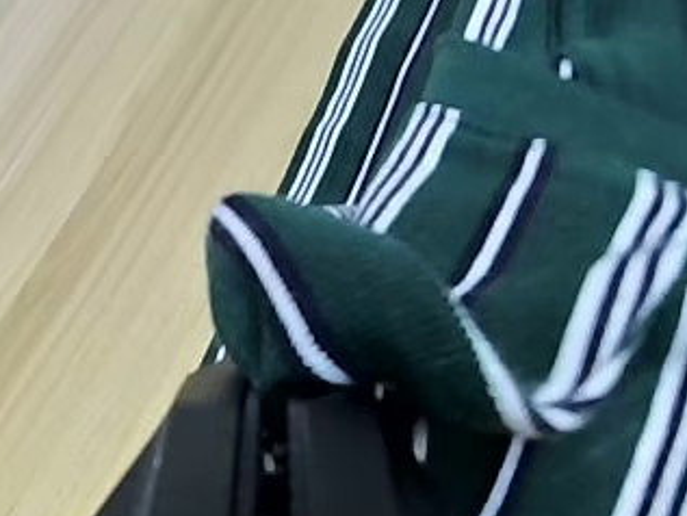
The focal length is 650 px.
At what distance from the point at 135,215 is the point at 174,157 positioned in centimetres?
3.1

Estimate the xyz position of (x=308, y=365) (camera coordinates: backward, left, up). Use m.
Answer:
(-0.078, 0.004, -0.013)

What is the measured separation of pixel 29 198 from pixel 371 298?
11.09 inches

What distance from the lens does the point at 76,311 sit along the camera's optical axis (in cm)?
25.5

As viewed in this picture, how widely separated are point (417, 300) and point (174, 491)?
36mm

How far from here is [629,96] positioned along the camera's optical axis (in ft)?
0.619

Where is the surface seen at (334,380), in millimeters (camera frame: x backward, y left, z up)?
(-78, 1, -15)

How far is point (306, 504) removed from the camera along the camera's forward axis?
0.062 m

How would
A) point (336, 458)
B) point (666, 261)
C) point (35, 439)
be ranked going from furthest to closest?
point (35, 439) > point (666, 261) > point (336, 458)

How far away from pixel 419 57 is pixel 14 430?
202 millimetres

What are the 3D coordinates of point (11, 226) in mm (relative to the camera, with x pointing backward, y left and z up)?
(-304, 162, 16)

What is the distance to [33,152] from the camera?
1.074 ft

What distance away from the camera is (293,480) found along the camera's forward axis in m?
0.065

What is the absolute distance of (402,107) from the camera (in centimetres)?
22.6

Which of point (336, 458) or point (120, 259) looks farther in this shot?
point (120, 259)

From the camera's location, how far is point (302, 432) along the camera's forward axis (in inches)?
2.75

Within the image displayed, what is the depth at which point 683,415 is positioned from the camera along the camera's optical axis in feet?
0.476

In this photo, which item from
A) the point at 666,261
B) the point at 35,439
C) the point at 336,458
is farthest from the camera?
the point at 35,439

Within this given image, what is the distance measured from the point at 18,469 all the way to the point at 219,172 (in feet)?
0.449

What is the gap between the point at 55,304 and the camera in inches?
10.35

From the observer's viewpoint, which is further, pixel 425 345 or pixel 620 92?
pixel 620 92

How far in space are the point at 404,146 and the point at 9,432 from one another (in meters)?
0.180
